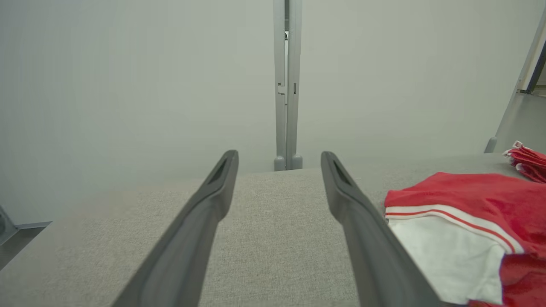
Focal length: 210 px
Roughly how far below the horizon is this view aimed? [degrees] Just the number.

26

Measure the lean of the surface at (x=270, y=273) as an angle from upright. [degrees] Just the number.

90

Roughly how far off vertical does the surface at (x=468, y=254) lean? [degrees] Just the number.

38

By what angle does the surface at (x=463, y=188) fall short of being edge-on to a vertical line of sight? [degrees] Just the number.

59

